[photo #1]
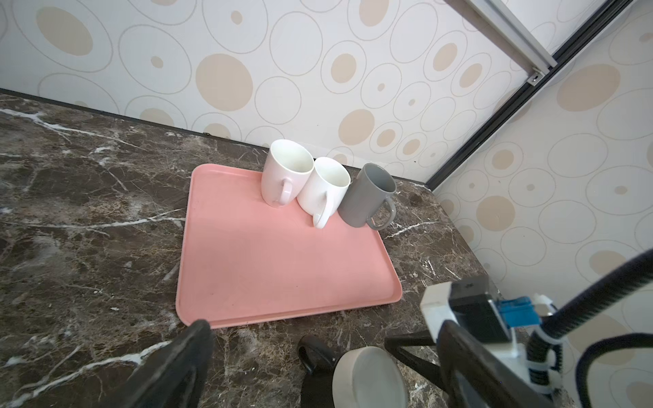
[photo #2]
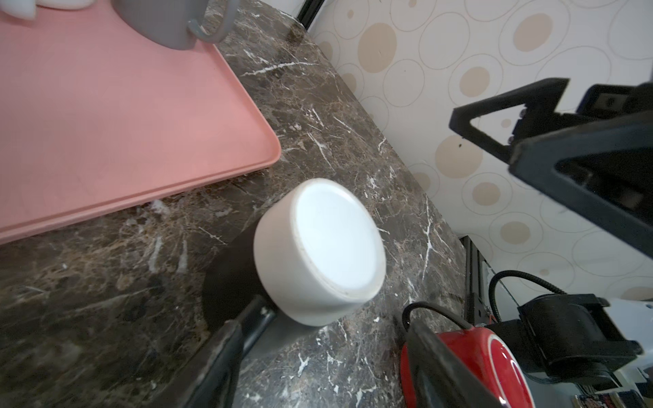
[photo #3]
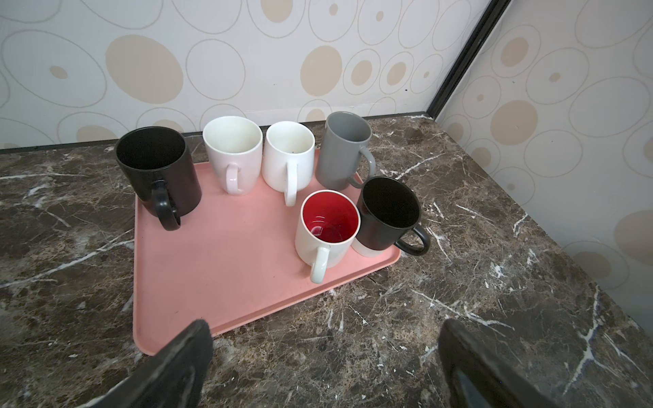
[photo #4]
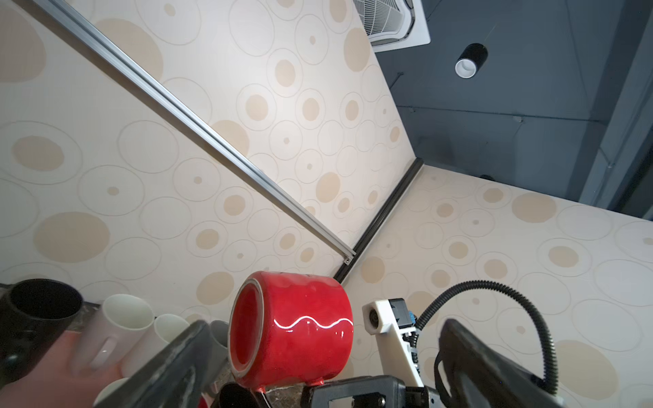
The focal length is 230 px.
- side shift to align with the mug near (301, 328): Left by 1.6 cm
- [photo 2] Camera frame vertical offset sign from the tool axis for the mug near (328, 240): Up
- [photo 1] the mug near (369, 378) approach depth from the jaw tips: 6.9 cm
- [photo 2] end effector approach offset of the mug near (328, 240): 3.4 cm
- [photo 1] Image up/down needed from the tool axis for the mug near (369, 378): Down
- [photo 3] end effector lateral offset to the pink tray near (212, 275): Left by 14.9 cm
